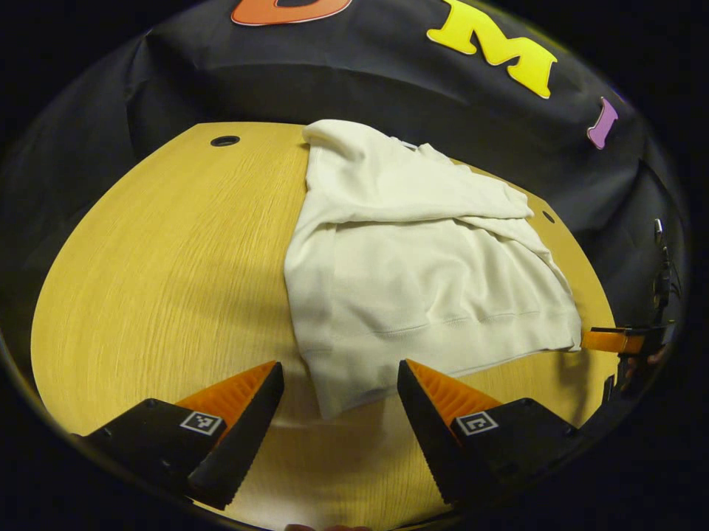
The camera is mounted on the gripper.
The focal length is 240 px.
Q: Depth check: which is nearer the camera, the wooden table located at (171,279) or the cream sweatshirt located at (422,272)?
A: the wooden table
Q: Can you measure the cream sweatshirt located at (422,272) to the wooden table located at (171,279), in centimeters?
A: 21.3 cm
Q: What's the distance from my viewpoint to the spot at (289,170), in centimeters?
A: 27.8 cm
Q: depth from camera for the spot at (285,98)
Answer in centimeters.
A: 36.4 cm
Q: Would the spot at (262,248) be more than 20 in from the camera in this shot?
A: nope
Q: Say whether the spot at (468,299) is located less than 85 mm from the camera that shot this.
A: nope
